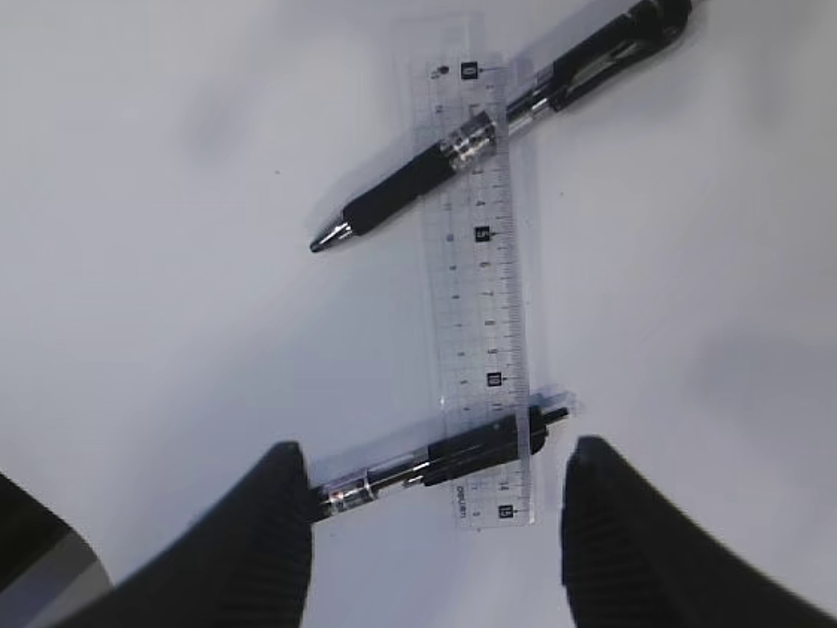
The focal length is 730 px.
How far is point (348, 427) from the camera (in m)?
0.266
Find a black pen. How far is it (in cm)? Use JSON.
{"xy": [651, 26], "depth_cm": 21.9}
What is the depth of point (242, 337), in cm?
25.9
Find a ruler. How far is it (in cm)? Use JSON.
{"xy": [469, 217], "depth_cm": 23.4}
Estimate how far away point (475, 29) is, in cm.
22.9
